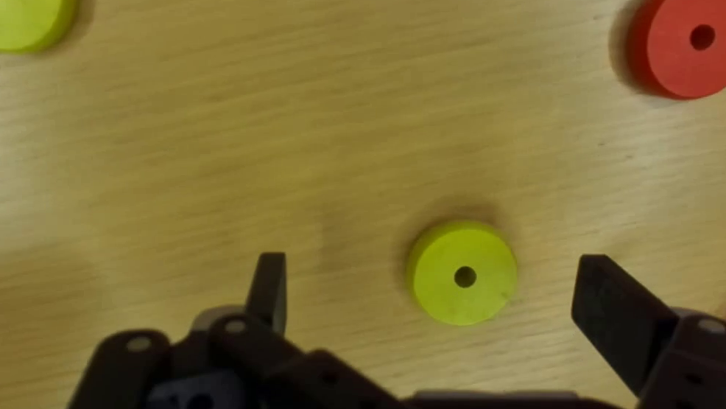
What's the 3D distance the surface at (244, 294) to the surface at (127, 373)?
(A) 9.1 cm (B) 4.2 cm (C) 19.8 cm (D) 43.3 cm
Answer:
A
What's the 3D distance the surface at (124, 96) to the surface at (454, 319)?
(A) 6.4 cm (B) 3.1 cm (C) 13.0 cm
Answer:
C
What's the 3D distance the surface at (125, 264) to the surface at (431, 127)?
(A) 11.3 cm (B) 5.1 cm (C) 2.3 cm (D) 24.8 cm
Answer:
A
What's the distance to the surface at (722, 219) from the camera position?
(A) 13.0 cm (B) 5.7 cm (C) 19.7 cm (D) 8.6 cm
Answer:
C
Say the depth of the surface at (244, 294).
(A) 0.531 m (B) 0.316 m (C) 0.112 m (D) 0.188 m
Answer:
D
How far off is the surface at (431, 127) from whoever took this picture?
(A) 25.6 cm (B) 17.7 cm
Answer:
B
